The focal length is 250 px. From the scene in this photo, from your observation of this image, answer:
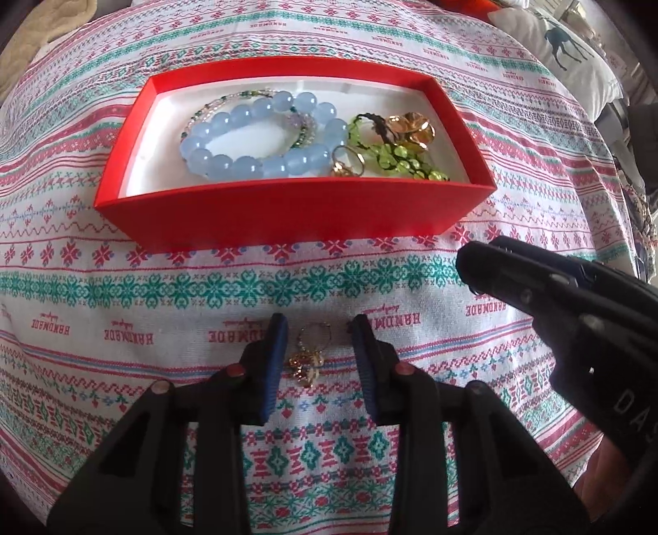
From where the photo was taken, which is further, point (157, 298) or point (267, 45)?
point (267, 45)

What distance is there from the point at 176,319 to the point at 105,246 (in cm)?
7.1

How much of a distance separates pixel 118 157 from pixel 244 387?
0.109 meters

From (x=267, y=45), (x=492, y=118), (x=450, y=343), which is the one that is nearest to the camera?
(x=450, y=343)

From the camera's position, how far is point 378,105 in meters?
0.125

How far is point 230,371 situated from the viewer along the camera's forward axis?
0.075 metres

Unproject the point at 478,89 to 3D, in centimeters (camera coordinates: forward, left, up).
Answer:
(21.8, -20.2, 21.4)

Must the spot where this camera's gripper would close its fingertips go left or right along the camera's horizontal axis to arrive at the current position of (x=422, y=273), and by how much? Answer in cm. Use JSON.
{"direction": "right", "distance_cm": 5.7}

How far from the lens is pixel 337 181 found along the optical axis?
3.23 inches

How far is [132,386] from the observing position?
3.71 inches

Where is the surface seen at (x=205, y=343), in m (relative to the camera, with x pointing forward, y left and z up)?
(0.107, 0.053, -0.040)

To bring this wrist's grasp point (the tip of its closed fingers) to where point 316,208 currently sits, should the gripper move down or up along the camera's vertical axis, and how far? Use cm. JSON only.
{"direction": "up", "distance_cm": 5.5}

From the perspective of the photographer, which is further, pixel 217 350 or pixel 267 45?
pixel 267 45

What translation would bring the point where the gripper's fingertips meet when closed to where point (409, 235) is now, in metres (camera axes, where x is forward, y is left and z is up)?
(0.009, -0.053, 0.049)

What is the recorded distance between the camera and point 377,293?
0.124 m

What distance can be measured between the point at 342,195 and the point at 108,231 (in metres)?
0.141

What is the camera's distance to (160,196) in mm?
74

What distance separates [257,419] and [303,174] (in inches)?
3.56

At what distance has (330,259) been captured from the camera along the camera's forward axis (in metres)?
0.127

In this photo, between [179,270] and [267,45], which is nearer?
[179,270]

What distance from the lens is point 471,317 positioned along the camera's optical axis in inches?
5.04

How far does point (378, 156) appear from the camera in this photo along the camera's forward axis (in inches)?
4.27

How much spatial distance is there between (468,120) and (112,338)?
1.033ft

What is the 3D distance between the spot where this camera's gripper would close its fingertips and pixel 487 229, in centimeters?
12.9

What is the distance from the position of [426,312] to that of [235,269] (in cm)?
10.2

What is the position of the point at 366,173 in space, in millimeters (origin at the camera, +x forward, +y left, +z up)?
(109, -22, 39)

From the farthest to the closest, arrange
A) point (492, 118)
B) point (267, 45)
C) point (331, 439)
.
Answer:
point (492, 118)
point (267, 45)
point (331, 439)
